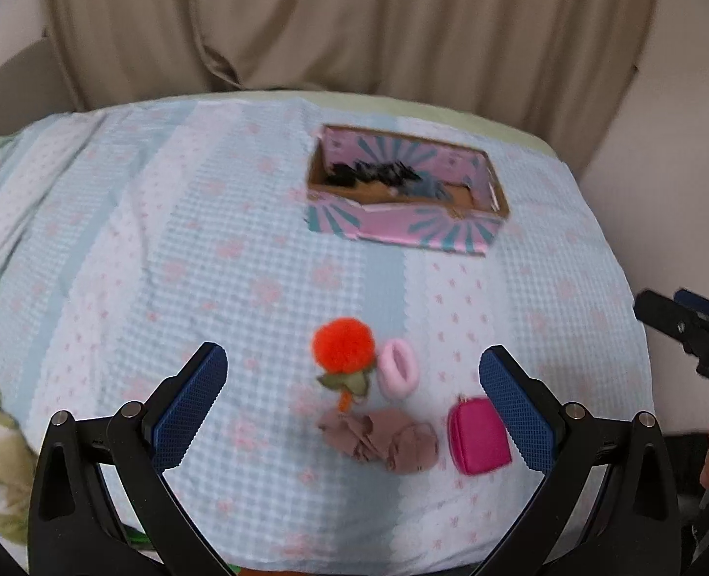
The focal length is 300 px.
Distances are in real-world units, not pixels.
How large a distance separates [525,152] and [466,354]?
65.4cm

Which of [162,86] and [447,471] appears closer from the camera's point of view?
[447,471]

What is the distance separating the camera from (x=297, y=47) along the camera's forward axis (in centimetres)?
59.6

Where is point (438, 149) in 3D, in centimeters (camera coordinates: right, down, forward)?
(14.5, -23.5, 46.7)

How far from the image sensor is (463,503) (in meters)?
0.29

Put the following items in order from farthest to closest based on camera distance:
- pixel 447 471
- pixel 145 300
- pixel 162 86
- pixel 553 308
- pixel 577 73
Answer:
1. pixel 162 86
2. pixel 577 73
3. pixel 553 308
4. pixel 145 300
5. pixel 447 471

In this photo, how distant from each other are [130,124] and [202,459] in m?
0.89

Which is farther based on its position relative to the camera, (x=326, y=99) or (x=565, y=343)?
(x=326, y=99)

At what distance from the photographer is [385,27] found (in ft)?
1.86

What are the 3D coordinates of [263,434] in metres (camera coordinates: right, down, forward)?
(-0.109, 0.180, 0.326)

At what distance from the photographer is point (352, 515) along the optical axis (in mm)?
284

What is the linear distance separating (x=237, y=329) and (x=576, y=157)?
105.7cm

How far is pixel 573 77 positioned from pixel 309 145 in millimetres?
836

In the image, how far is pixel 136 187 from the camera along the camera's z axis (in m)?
0.50

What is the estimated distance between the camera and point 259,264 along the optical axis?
1.460ft

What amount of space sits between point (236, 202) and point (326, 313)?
27.0 centimetres

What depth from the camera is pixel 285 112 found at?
0.65 m

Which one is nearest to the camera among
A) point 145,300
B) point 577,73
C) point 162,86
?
point 145,300

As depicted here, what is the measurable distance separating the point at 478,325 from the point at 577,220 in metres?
0.45

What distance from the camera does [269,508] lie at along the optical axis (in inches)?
10.90

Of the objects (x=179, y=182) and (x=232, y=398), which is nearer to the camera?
(x=232, y=398)

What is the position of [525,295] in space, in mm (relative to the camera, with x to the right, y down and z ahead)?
(296, 18, 463)

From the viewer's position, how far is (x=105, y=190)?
48.8 centimetres
